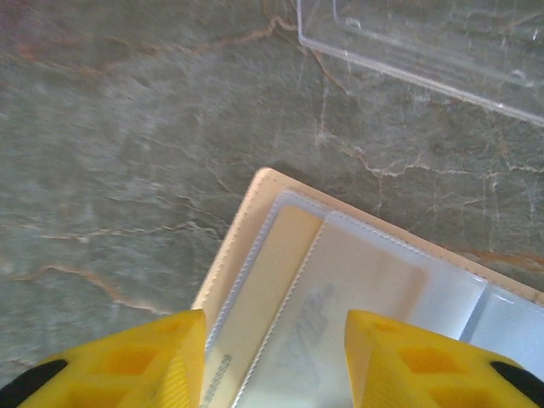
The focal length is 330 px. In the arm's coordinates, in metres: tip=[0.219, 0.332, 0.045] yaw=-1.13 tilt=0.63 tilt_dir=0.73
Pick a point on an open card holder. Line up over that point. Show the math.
Open card holder: at (340, 272)
Going straight down, the gripper lands at: (291, 309)
Offset right in the picture ≈ 0.018 m
Offset up in the picture ≈ 0.014 m
Picture right, in the arm's axes = (cos(yaw), sin(yaw)) = (cos(-1.13), sin(-1.13)) = (0.427, -0.904)
Picture up, in the arm's axes = (-sin(yaw), cos(yaw)) = (0.904, 0.427)
Move = offset right × picture right + offset up × picture up = 0.018 × (0.427, -0.904) + 0.014 × (0.904, 0.427) = (0.020, -0.010) m
Goal = tip + move = (0.219, 0.332) + (0.020, -0.010) = (0.239, 0.322) m
Length of the move = √(0.020² + (-0.010)²) = 0.022 m
Lined up before moving (within 0.02 m)? 0.022 ≥ 0.02, so no
